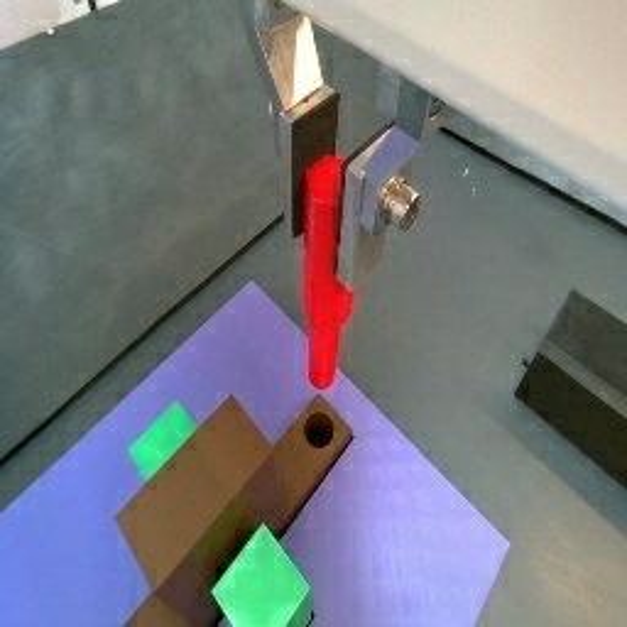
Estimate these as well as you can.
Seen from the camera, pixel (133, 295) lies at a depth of 35.4 cm.
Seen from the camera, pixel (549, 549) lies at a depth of 26.6 cm.
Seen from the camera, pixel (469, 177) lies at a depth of 47.8 cm.
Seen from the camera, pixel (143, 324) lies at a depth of 35.8 cm.
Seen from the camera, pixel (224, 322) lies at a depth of 30.2 cm.
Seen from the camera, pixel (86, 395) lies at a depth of 33.4 cm.
